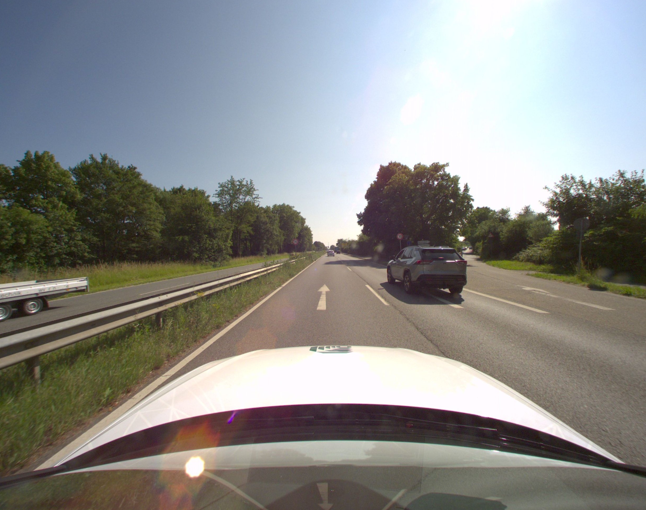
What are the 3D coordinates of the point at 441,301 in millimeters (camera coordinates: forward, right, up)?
(7528, 3520, -1358)

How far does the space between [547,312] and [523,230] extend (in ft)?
109

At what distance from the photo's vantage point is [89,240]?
25.6 meters

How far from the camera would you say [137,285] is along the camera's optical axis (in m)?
16.0

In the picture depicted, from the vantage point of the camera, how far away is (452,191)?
29.5 metres

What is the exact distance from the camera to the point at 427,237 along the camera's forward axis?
104 feet

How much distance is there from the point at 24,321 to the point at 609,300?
56.2 feet

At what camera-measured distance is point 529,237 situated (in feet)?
102

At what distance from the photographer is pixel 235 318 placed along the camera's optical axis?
6.08 m

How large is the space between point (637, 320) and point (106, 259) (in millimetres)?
39114

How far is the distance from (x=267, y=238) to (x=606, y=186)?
52.4 metres

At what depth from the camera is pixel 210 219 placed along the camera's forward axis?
98.4 ft

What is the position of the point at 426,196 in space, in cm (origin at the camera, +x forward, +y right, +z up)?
(3449, 1415, 789)

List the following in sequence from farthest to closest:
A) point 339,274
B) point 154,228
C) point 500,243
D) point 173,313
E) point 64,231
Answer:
point 500,243 > point 154,228 > point 64,231 > point 339,274 > point 173,313

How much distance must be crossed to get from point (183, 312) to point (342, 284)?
7.26 m

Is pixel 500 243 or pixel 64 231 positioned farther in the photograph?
pixel 500 243

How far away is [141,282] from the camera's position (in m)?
17.2

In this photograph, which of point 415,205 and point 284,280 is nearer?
point 284,280

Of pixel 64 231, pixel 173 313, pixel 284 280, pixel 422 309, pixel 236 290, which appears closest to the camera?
pixel 173 313

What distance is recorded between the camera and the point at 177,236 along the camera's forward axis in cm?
2904

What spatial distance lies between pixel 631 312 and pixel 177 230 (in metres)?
33.9

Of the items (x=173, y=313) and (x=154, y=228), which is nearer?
(x=173, y=313)

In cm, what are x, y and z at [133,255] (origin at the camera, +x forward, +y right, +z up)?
(3596, -2637, 3)
